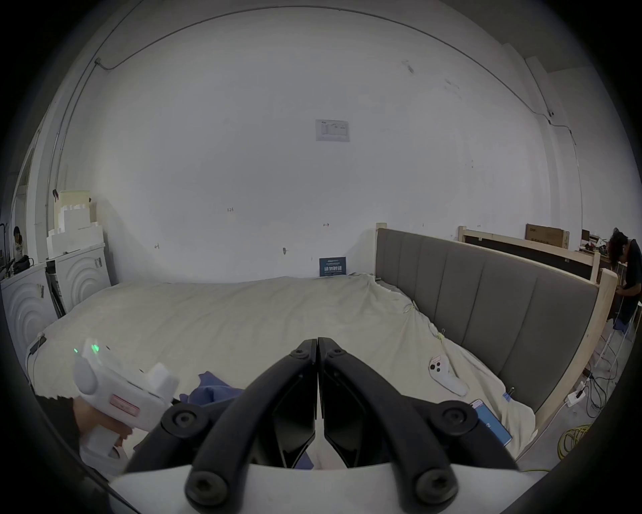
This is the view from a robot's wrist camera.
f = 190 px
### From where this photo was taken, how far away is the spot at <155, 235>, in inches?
41.2 in.

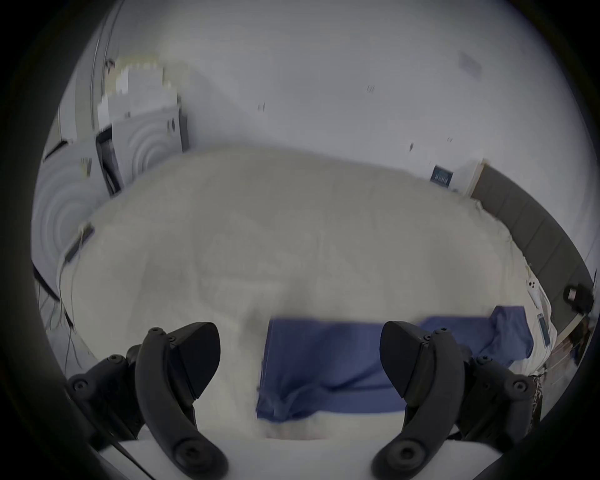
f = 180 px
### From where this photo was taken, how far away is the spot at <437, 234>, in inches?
18.1 in.

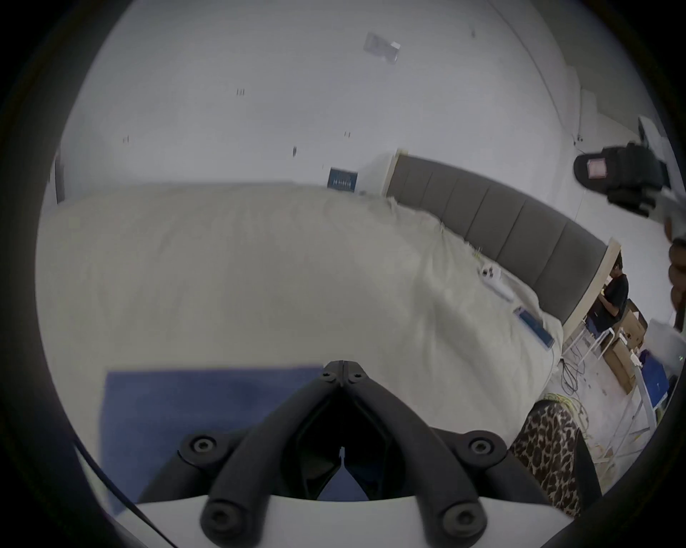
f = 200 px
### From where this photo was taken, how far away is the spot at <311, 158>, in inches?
38.6 in.

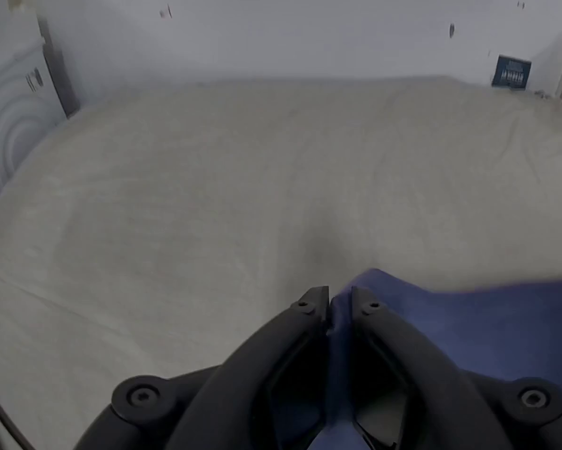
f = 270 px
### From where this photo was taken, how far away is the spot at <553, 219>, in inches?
11.9 in.

